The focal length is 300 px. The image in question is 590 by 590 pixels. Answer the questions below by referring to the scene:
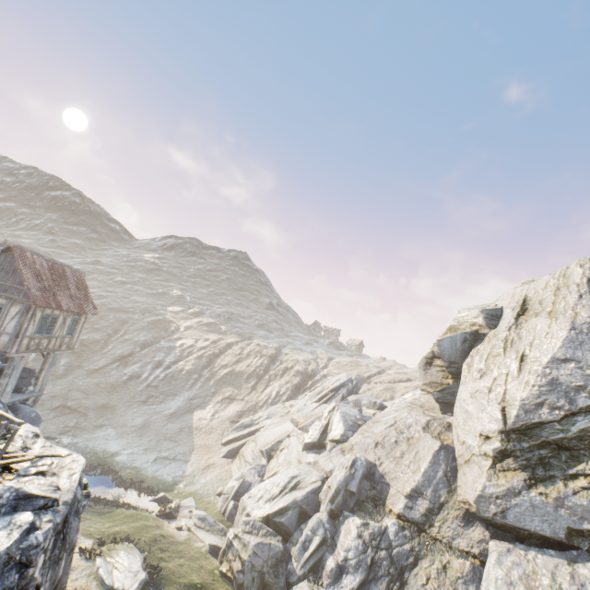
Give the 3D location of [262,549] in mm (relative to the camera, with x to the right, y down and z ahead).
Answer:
(-1773, 13811, 15984)

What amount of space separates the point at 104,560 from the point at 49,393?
1036 inches

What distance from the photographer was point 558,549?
12.5m

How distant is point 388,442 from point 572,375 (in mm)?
12738

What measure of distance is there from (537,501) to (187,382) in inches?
1600

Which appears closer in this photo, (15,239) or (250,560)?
(250,560)

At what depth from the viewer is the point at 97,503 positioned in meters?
21.0

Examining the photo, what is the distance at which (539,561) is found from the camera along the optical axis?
12.0 m

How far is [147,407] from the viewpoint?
1444 inches

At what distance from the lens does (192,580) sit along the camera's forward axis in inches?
591

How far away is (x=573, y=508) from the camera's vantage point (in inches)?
468

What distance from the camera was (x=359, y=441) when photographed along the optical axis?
77.0 feet

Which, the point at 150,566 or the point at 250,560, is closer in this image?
the point at 150,566

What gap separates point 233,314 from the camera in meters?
77.8

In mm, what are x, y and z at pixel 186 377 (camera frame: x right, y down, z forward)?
(-16168, 12315, 44031)

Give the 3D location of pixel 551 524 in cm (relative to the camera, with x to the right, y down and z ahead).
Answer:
(1063, 948, 1221)

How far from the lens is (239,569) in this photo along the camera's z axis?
15750 millimetres

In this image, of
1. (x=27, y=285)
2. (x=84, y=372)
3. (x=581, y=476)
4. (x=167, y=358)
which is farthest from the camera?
(x=167, y=358)

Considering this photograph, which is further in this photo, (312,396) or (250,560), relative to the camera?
(312,396)

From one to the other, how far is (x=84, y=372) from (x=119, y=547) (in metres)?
29.7

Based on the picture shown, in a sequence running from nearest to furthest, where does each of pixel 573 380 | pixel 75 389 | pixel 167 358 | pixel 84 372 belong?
pixel 573 380, pixel 75 389, pixel 84 372, pixel 167 358

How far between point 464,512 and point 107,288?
73796 mm

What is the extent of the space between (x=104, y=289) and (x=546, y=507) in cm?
7478
